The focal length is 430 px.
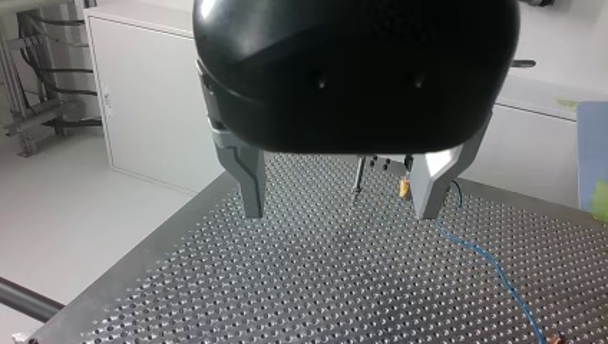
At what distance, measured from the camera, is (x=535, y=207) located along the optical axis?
2.835ft

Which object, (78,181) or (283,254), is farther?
(78,181)

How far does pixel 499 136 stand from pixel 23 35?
2.085m

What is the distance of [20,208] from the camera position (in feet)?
5.860

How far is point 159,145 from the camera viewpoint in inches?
73.30

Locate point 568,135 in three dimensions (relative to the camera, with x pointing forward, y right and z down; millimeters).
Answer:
(1289, 765, -148)

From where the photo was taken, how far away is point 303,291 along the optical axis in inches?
24.01

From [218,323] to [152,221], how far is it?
1.349m

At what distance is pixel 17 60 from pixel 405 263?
220.3 cm

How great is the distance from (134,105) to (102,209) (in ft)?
1.492

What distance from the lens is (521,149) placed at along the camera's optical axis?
53.32 inches

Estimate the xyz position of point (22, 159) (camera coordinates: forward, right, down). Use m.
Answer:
(2.080, -1.365, -0.123)

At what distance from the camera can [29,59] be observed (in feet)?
6.770

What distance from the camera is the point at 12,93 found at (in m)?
2.028

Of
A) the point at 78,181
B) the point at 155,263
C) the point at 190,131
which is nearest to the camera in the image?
the point at 155,263

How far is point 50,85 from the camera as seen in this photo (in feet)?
7.100

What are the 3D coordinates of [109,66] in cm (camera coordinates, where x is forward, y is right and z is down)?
(174.4, -79.4, -47.4)

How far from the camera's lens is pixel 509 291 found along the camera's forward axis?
25.71 inches

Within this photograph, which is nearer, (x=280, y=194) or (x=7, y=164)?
(x=280, y=194)

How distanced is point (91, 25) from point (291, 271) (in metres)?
1.509

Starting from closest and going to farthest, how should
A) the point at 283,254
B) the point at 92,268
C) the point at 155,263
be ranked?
the point at 155,263 < the point at 283,254 < the point at 92,268

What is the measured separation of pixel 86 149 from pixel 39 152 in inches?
8.28

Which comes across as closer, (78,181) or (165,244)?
(165,244)
